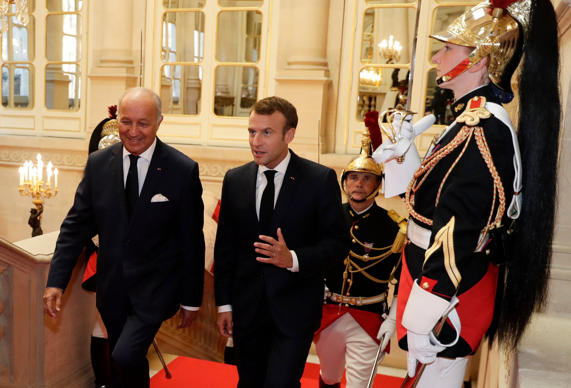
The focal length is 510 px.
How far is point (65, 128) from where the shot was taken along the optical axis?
21.0 ft

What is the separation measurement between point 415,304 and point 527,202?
1.60 feet

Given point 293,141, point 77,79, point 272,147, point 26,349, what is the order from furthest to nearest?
point 77,79, point 293,141, point 26,349, point 272,147

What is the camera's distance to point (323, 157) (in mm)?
5227

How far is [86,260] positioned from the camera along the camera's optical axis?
2.72 m

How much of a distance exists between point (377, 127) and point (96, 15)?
491cm

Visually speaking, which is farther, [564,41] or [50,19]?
[50,19]

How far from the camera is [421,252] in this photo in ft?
5.78

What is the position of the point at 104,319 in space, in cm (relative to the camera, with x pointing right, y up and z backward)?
(-81, -56, -227)

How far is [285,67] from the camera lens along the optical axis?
5410 mm

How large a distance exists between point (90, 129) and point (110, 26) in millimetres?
1210

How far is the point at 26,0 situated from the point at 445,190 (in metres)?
4.03

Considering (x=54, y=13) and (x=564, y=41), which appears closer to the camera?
(x=564, y=41)

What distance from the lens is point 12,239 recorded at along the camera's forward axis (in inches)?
258

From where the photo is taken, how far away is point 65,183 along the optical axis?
620 cm

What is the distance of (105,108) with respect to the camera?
594 cm

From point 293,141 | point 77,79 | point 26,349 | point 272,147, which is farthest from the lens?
point 77,79

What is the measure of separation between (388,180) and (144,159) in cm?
106

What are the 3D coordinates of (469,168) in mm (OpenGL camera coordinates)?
(565, 78, -1567)

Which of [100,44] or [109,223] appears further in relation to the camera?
[100,44]

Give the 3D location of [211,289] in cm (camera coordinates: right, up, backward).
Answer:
(-52, -66, -355)

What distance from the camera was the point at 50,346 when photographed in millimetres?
2621

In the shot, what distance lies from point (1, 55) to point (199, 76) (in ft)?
9.46
